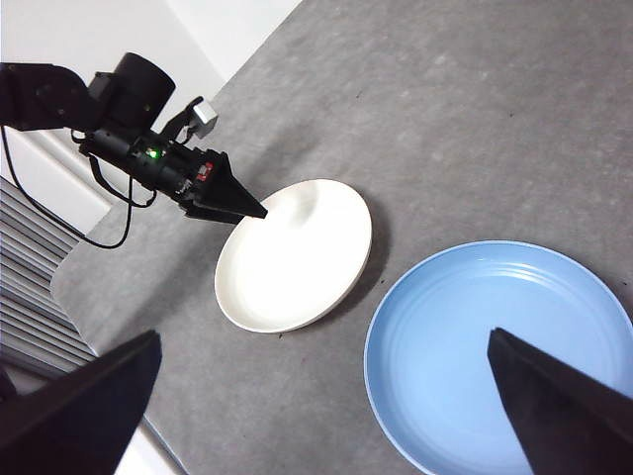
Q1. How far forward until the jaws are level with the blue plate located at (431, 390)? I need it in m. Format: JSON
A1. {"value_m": 0.187}

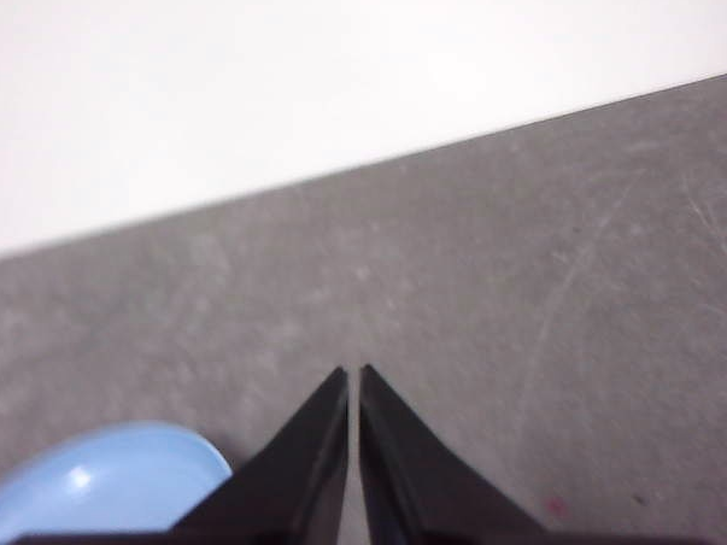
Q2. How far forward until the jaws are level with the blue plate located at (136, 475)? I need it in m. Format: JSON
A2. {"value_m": 0.161}

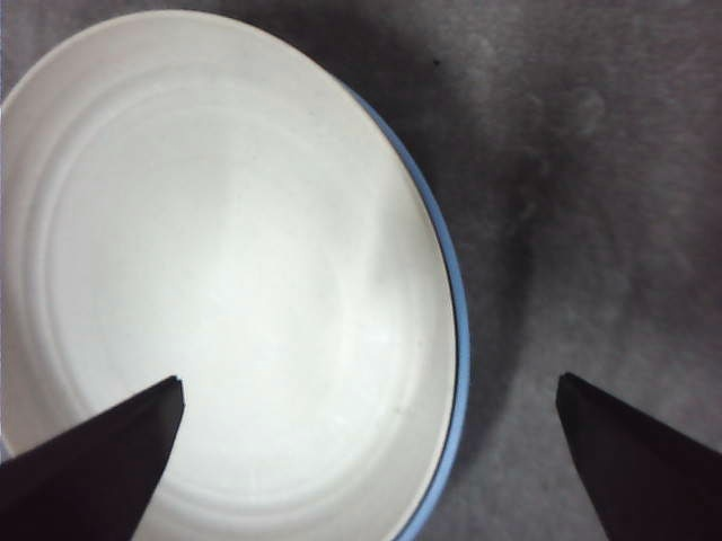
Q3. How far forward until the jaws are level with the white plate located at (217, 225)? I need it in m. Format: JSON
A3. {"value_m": 0.089}

